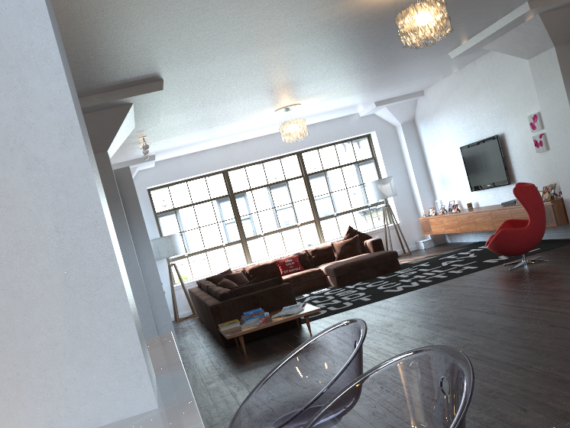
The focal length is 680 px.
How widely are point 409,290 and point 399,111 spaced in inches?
215

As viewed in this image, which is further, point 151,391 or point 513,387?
point 513,387

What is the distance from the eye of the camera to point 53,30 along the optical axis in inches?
89.3

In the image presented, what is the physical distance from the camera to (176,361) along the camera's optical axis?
3.07 metres

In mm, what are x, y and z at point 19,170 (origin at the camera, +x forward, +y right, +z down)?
(2222, -865, -143)

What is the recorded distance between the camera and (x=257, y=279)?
28.5 feet

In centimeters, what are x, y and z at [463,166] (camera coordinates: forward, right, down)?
(1219, 321, -86)

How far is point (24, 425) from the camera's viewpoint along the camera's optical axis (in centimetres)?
218

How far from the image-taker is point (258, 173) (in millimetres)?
13661

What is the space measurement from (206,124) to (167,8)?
5.37m

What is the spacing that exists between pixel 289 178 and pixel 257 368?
754 cm

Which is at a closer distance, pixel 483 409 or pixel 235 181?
pixel 483 409

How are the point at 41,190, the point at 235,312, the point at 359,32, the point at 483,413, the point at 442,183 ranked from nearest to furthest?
the point at 41,190, the point at 483,413, the point at 359,32, the point at 235,312, the point at 442,183

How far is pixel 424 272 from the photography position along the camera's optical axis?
33.3 ft

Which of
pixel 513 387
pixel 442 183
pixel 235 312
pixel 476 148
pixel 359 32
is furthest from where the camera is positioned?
pixel 442 183

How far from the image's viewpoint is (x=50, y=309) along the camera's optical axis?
2.22 metres

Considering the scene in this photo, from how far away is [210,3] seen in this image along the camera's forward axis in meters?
4.95

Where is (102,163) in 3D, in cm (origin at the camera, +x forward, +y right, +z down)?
(734, -196, -55)

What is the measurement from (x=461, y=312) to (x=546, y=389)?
9.07ft

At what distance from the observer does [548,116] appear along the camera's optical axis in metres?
8.98

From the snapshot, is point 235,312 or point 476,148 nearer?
point 235,312

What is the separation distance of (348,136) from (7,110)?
38.5 feet

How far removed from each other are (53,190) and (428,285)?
7.17 m
